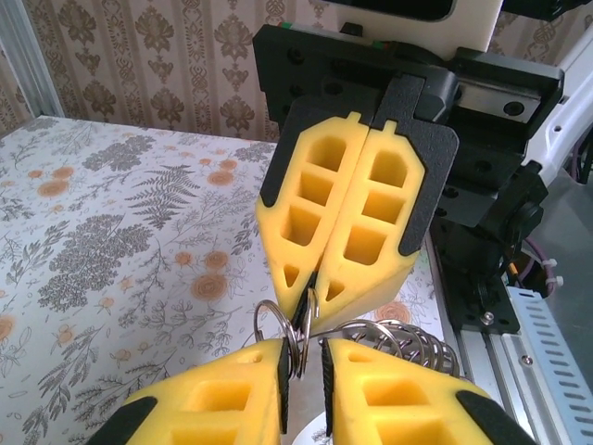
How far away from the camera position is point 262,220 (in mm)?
111

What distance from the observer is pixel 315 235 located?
10.7 centimetres

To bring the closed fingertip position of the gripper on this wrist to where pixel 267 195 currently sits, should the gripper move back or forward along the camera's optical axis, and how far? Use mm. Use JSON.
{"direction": "forward", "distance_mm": 18}

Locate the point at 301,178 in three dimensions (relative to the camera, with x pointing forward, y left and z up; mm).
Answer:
(113, -1, 14)

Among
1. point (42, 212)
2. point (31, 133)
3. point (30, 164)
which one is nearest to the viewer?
point (42, 212)

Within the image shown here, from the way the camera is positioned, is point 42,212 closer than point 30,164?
Yes

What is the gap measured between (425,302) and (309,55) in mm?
347

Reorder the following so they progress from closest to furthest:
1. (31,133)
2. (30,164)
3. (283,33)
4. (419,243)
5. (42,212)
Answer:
(419,243)
(283,33)
(42,212)
(30,164)
(31,133)

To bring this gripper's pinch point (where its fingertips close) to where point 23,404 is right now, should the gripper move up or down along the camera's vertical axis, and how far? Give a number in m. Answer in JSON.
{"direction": "down", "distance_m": 0.115}

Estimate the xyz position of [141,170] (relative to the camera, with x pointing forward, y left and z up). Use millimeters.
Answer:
(569, 251, 84)

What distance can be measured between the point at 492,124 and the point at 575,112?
0.272m

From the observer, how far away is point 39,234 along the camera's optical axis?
1.460ft

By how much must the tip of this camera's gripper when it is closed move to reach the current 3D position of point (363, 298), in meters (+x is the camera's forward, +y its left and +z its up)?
(0.011, -0.017, 0.013)

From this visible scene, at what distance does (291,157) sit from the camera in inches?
4.47

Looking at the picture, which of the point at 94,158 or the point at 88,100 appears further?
the point at 88,100

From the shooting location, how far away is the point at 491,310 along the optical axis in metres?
0.391

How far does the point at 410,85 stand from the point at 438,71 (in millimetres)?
10

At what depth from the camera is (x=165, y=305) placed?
37.8cm

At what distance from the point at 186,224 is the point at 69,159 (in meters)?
0.264

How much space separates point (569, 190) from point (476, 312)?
0.377 meters

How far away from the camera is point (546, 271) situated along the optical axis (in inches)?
17.56

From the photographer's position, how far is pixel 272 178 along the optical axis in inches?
4.45

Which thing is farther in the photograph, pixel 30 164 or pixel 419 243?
pixel 30 164

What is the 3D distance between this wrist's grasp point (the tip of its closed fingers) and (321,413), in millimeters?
248

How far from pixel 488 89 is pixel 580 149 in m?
0.677

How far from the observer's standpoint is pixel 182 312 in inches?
14.66

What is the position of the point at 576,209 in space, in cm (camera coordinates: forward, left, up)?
(56.4, -43.8, 2.1)
